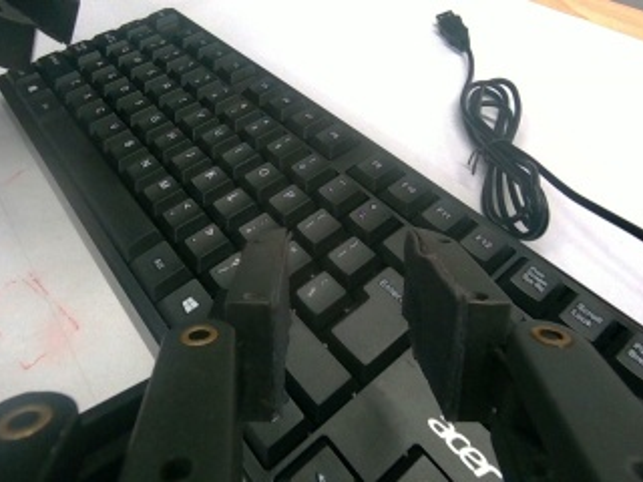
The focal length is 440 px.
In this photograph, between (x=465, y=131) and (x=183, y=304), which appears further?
(x=465, y=131)

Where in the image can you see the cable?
(499, 151)

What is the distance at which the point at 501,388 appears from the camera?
0.07 metres

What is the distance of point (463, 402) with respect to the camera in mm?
77

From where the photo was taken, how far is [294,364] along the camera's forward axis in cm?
13.9

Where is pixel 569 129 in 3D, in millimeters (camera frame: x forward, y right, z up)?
(249, 140, 63)

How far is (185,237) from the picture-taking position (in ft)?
0.57

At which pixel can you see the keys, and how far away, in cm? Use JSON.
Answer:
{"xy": [187, 131], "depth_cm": 21.8}

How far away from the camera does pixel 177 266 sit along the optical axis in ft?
0.54

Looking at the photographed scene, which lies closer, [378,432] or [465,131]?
[378,432]

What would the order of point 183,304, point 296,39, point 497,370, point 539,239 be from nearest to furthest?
point 497,370, point 183,304, point 539,239, point 296,39

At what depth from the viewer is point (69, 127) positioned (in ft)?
0.73

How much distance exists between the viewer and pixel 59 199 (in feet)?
0.70

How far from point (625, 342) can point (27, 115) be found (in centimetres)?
29.4

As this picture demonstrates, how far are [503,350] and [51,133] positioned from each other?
9.31 inches

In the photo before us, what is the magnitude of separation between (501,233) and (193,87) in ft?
0.57

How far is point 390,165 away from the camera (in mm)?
192

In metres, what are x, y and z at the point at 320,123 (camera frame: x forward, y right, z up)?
(0.214, -0.001, 0.058)

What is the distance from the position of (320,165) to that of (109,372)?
0.12 m
